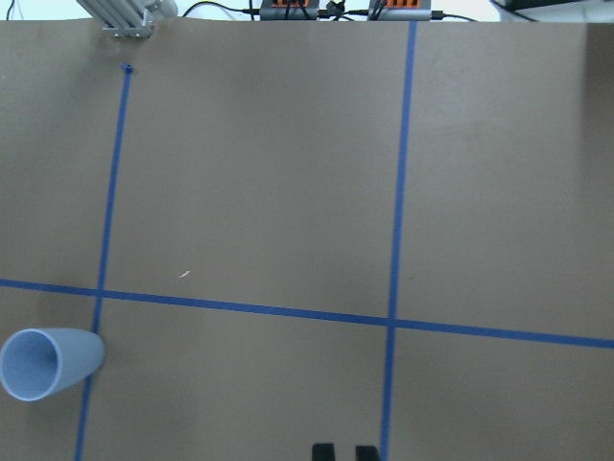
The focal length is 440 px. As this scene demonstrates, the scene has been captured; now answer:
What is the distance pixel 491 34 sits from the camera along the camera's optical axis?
0.575 meters

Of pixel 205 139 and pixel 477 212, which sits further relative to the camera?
pixel 205 139

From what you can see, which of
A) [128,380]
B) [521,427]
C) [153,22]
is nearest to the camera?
[521,427]

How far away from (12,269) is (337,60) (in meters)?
0.543

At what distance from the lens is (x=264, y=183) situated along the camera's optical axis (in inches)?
23.34

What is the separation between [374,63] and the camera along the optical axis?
0.593 metres

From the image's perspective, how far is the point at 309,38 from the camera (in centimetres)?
61.1

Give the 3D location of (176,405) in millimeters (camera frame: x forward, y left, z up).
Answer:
(571, 170, -227)

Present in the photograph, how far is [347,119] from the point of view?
58.8cm

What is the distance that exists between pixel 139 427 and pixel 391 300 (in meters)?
0.365

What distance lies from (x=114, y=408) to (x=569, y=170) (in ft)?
2.136

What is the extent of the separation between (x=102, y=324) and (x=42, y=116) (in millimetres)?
322

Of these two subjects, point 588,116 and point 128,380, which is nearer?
point 588,116

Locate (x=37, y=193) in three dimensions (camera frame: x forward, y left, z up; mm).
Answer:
(642, 392, 52)

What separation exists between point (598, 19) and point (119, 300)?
777 millimetres

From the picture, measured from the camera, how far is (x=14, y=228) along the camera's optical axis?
64.0cm

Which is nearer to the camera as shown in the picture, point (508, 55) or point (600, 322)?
point (600, 322)

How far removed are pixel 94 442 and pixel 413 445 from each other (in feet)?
1.346

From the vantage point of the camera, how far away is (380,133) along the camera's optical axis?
1.900 feet

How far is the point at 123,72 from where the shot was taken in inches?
25.47

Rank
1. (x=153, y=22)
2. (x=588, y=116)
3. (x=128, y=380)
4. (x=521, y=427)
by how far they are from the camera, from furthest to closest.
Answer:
(x=153, y=22) > (x=128, y=380) > (x=588, y=116) > (x=521, y=427)

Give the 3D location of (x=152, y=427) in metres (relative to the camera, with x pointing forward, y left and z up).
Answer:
(0.572, 0.201, -0.256)

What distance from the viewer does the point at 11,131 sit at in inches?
26.08
